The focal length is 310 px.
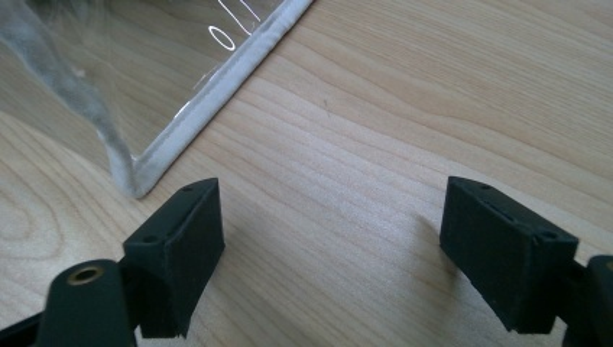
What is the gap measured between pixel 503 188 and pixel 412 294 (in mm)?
56

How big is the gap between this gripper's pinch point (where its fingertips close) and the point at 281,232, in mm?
21

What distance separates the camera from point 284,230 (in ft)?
0.36

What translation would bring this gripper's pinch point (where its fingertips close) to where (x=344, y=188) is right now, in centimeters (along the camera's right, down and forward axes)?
(0.6, -0.3, 0.6)

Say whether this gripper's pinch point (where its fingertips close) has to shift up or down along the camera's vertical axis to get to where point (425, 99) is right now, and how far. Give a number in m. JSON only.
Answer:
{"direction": "up", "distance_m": 0.042}

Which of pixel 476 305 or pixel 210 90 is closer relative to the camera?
pixel 476 305

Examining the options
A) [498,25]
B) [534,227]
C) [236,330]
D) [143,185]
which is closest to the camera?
[534,227]

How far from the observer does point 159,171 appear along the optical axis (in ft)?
0.39

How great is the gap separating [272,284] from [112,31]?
0.15 metres

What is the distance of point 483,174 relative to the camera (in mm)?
122

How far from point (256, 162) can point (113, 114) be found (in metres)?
0.07

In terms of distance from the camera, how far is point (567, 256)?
0.06 metres

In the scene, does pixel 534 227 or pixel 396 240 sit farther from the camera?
pixel 396 240

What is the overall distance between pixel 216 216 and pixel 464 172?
95 mm

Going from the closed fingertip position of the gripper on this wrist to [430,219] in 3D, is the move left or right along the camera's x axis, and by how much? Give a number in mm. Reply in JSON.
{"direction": "right", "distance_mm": 36}

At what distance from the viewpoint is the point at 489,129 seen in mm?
132

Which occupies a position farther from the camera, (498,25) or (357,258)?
(498,25)

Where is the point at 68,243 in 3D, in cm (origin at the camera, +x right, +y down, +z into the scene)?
(-8.2, 2.4, 10.8)

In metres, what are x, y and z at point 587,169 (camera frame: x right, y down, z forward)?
(0.112, -0.002, 0.123)

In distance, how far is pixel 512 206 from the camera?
74mm

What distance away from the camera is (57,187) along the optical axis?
4.63 inches

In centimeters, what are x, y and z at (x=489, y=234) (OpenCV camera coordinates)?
(4.3, 1.4, 7.3)

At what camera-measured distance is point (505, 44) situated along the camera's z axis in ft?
0.52

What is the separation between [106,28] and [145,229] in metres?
0.14

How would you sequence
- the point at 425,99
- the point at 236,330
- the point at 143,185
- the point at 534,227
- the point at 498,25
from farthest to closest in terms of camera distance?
the point at 498,25
the point at 425,99
the point at 143,185
the point at 236,330
the point at 534,227

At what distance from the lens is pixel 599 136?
131 mm

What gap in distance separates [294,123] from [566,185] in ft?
0.36
